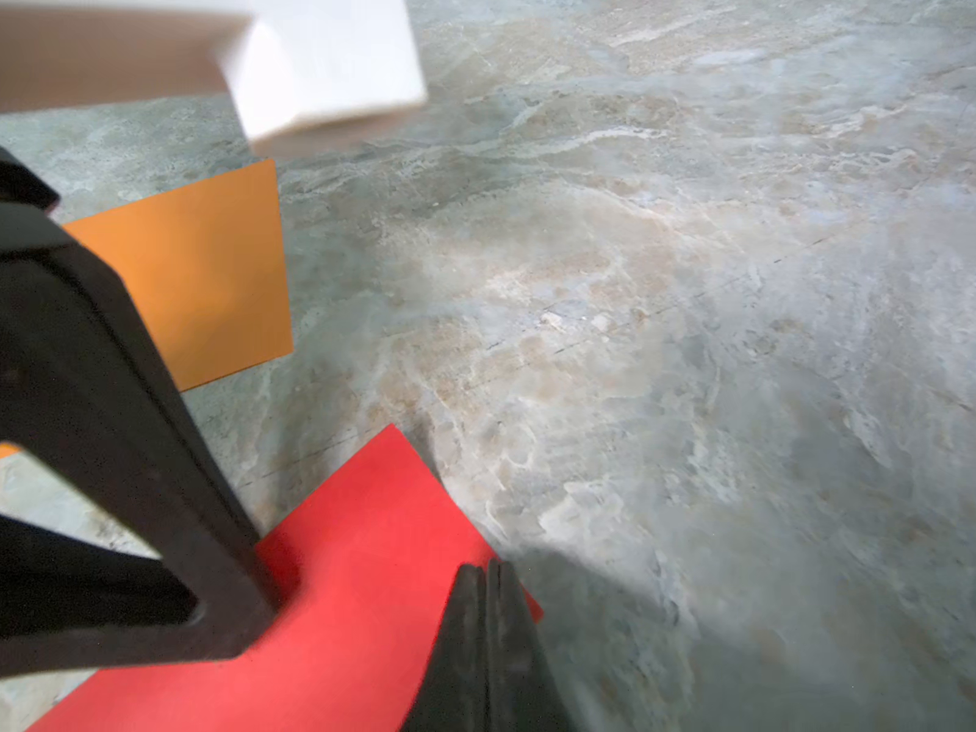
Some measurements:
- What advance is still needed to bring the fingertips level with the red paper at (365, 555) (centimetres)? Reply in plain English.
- The axial distance from the jaws to the red paper at (365, 555) is 0.9 cm.
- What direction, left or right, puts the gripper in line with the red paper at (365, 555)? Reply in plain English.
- The red paper at (365, 555) lies to the gripper's left.
